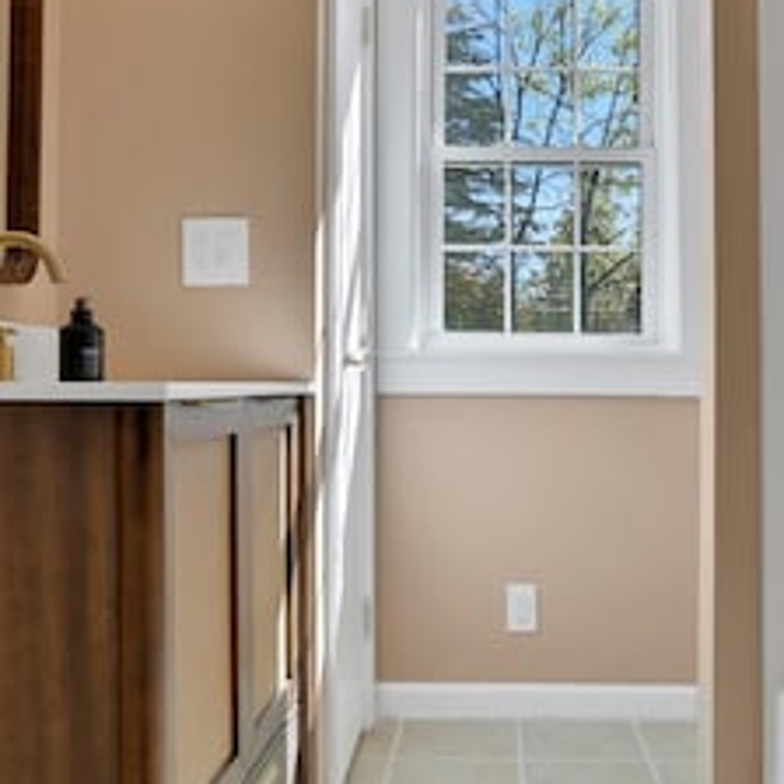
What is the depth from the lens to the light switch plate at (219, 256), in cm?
234.8
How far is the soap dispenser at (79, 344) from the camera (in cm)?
188.0
